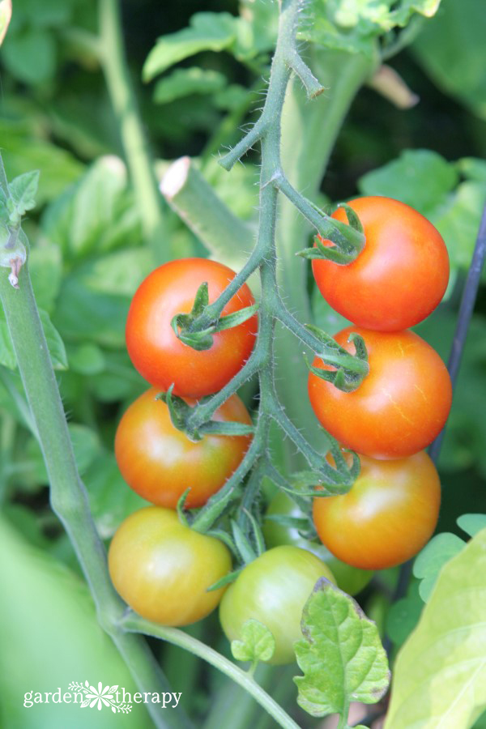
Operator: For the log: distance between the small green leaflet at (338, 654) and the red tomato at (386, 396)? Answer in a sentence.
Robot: In the real scene, the small green leaflet at (338, 654) and the red tomato at (386, 396) are separated by 5.1 cm, point to point.
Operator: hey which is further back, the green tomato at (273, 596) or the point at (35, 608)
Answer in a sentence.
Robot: Of the green tomato at (273, 596) and the point at (35, 608), the more remote from the camera is the green tomato at (273, 596).
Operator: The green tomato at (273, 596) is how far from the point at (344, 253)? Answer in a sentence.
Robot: The distance separating the point at (344, 253) and the green tomato at (273, 596) is roughly 7.2 cm.
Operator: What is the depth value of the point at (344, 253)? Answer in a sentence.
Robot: The point at (344, 253) appears at a camera distance of 22.6 cm.
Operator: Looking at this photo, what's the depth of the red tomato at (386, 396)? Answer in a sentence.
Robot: The camera sees the red tomato at (386, 396) at a depth of 23.3 cm.
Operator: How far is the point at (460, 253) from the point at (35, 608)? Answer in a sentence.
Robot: The actual distance between the point at (460, 253) and the point at (35, 608) is close to 18.7 cm.
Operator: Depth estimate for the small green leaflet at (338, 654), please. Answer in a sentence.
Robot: From where the picture was taken, the small green leaflet at (338, 654) is about 22.5 cm away.
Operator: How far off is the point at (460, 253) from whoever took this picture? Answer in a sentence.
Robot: In camera coordinates, the point at (460, 253) has a depth of 30.9 cm.
